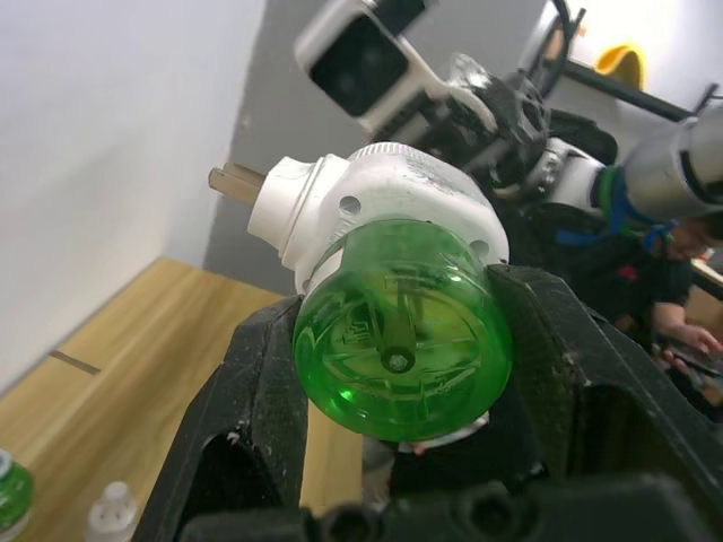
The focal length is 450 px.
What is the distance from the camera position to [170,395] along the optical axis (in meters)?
0.360

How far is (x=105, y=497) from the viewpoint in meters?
0.254

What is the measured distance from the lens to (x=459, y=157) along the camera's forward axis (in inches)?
8.81

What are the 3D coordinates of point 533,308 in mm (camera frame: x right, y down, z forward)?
(28, 6, 75)

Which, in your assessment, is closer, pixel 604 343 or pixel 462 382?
pixel 604 343

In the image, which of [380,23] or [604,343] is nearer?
[604,343]

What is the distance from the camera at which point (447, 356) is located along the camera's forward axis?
8.6 cm

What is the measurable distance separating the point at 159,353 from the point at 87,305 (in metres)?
0.106

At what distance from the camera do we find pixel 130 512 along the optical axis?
26.1cm

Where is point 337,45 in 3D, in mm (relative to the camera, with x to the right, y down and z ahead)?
(-13, -101, 197)

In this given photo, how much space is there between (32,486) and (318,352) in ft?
0.881

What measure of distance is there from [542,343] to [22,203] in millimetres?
360

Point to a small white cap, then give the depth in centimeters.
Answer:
[111,510], 25.6 centimeters

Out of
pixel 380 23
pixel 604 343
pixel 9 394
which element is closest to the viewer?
pixel 604 343

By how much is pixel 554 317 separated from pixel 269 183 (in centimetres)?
11.0

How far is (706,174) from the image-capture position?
26.4cm

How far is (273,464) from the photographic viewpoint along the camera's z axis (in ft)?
0.217

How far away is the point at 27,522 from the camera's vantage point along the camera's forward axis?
0.250 meters
